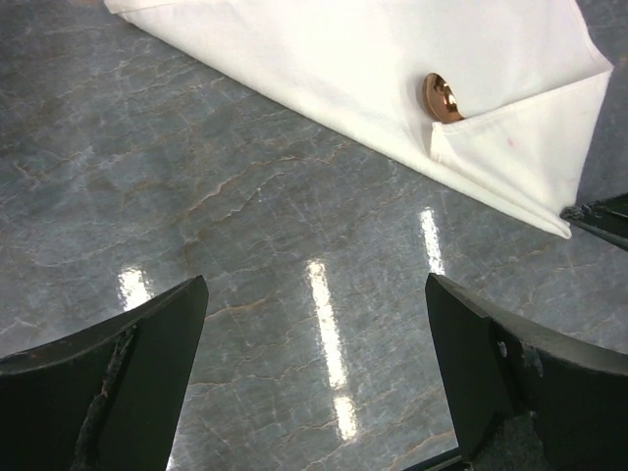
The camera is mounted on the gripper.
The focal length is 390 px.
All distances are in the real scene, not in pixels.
Operator: How far would I have to move to get from the spot at 162,420 to the spot at 146,213 in a straight line?
Robot: 218 millimetres.
Operator: From where this photo was taken, how far away is the spot at 611,212?
Robot: 381 millimetres.
Operator: What is the distance between the camera and the spot at 417,290?
Robot: 363 millimetres.
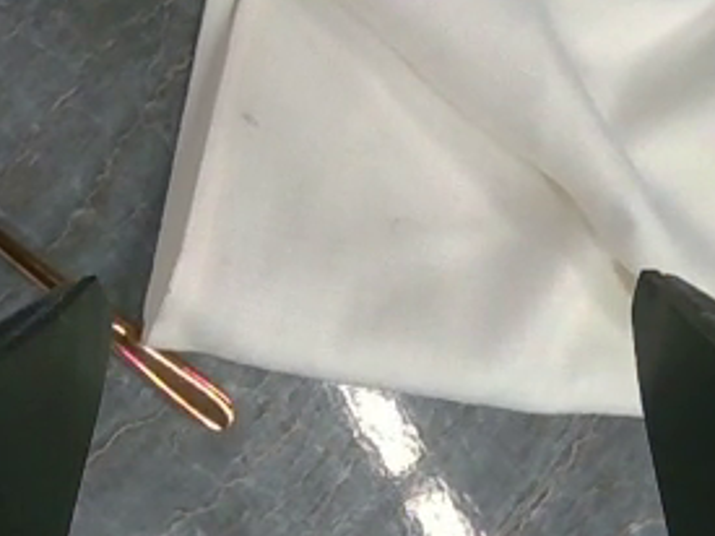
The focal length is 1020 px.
Operator: How far would I have to move to get from the spot at 14,323 to the spot at 601,61 in a straight line?
Robot: 252 millimetres.
Operator: From where this photo was taken, how far away is the spot at 677,508?
Robot: 129 millimetres.
Operator: What is the distance between the camera and the spot at 295,120?
Robot: 315 millimetres.
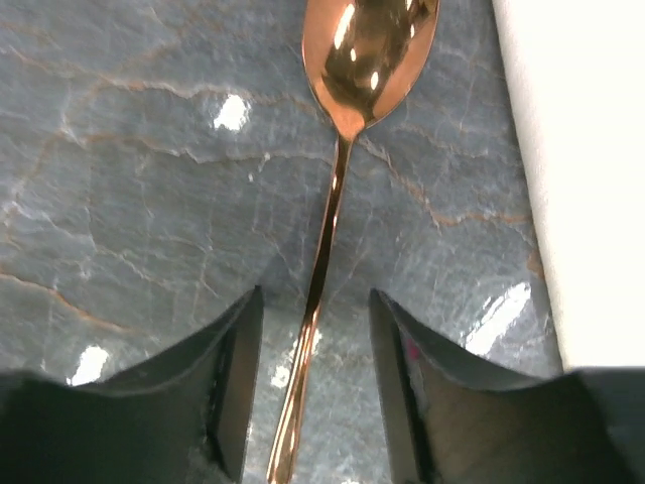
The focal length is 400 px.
Operator: How far would I have to move to get from the spot at 640,156 to the spot at 14,142 in a straight line?
Robot: 221 millimetres.
Operator: From where this photo was taken, how far away is the spot at 244,353?
Robot: 110 millimetres.
Operator: What is the distance between the camera and the spot at 640,156?
Robot: 138 millimetres.
